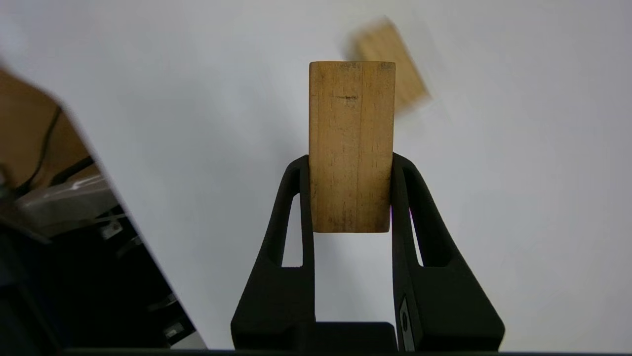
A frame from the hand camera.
Prompt: I'd like to know which is nearer the camera: the rectangular building block @ (351, 143) or the spot at pixel (444, 202). Return JSON.
Response: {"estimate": "rectangular building block @ (351, 143)"}

Prompt: Distance from the spot at pixel (441, 138) to the spot at pixel (159, 165)? Give it in cm. Return JSON.
Response: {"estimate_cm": 22.7}

Prompt: what's the real distance the spot at pixel (38, 56) to the rectangular building block @ (351, 143)
Give it in cm. Return JSON.
Response: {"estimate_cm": 27.6}

Prompt: Tell me the distance from the camera to the spot at pixel (441, 138). Give it in cm. Return JSON.
Response: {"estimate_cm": 26.2}

Prompt: Say whether the spot at pixel (38, 56) is located less than 20 cm from the camera that shot this. Return JSON.
Response: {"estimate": false}

Prompt: Estimate how far from the lens the spot at pixel (606, 40) is. Give it in cm. Return JSON.
Response: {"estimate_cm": 27.4}

Prompt: Range to the spot at pixel (498, 59)? Give it in cm. Return JSON.
Response: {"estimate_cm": 26.8}

